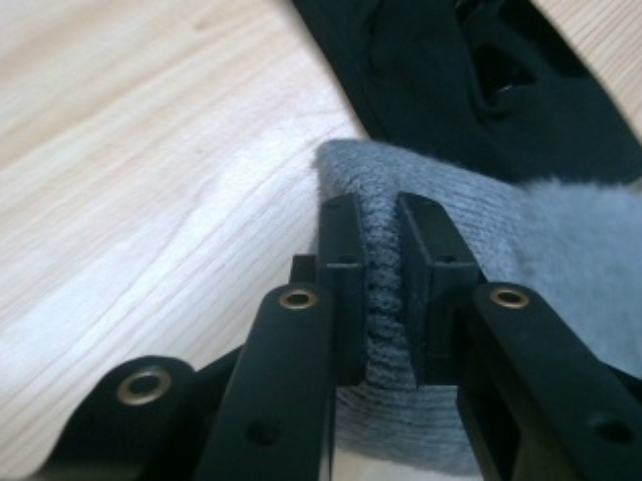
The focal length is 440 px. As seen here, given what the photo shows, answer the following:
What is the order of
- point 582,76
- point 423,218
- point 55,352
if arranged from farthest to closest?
point 582,76
point 55,352
point 423,218

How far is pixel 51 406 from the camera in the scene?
15.1 centimetres

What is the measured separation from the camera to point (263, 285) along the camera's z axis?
0.538ft

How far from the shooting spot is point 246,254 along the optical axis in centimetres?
16.8

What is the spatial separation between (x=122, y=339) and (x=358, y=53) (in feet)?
0.47

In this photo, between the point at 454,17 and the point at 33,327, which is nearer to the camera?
the point at 33,327

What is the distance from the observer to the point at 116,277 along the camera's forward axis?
0.540 ft

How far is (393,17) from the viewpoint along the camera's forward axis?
0.19m

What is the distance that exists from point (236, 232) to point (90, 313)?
58mm

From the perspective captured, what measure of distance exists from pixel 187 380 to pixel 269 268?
10.4 centimetres

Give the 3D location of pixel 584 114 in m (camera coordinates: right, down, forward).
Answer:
(0.107, -0.051, 0.172)

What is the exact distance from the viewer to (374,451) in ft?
0.39

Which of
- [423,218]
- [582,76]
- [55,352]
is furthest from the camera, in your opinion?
[582,76]

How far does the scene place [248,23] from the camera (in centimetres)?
20.0

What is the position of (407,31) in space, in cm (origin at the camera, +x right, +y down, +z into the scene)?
(3.6, -8.8, 18.3)

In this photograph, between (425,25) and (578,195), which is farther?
(425,25)

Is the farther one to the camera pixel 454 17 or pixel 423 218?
pixel 454 17

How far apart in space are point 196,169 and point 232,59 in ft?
0.18

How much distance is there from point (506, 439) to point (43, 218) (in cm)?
17.4

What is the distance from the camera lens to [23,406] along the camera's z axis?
151 mm

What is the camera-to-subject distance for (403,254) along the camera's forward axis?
101 millimetres

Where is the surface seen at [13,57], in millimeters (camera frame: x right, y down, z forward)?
(-130, -77, 193)

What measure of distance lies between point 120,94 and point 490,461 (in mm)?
189
